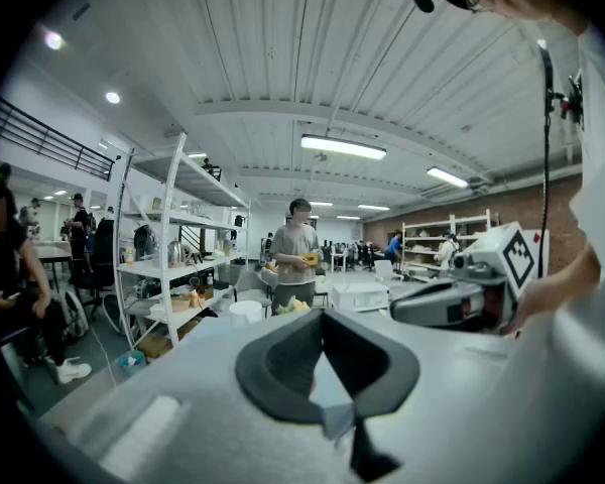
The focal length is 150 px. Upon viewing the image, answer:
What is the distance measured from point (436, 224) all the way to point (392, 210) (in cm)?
173.1

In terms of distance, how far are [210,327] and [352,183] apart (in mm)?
3702

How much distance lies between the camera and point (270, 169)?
3.296 metres

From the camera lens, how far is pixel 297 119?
148.9 cm

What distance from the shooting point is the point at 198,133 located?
1.609 m

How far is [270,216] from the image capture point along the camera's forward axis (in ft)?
19.318

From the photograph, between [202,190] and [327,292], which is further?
[327,292]

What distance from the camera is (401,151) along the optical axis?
2090 millimetres

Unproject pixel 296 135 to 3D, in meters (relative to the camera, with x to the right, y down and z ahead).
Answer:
(-0.115, -1.657, 2.075)

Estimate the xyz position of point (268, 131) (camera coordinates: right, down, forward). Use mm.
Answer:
(-548, -1674, 1995)

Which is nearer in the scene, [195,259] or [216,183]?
[195,259]

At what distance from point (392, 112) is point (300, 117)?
1149 millimetres

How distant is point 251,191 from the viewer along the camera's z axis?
4404 mm

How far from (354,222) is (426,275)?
3.095 m

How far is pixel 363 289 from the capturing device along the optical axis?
8.255 ft

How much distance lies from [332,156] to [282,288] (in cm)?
249.1

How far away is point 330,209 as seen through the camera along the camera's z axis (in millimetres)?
5248

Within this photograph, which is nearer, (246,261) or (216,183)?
(216,183)

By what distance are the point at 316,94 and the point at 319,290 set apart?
2.732 metres

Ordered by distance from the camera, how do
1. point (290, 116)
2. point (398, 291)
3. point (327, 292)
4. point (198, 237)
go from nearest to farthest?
point (290, 116) < point (327, 292) < point (398, 291) < point (198, 237)

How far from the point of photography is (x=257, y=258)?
19.222ft

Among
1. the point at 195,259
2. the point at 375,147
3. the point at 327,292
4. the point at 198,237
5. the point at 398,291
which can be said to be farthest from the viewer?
the point at 198,237

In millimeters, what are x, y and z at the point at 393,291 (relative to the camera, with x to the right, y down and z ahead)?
(2052, 1166, 3033)
